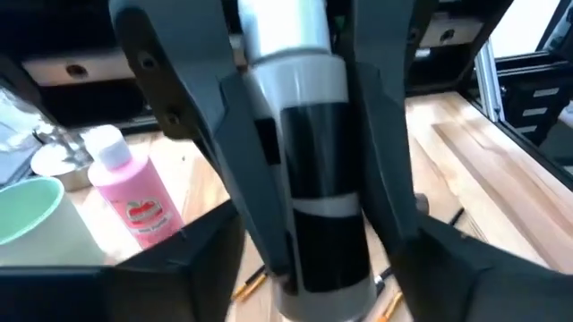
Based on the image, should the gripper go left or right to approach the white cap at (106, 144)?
left
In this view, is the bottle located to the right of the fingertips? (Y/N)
N
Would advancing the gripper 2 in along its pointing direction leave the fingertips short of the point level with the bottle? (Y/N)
Y
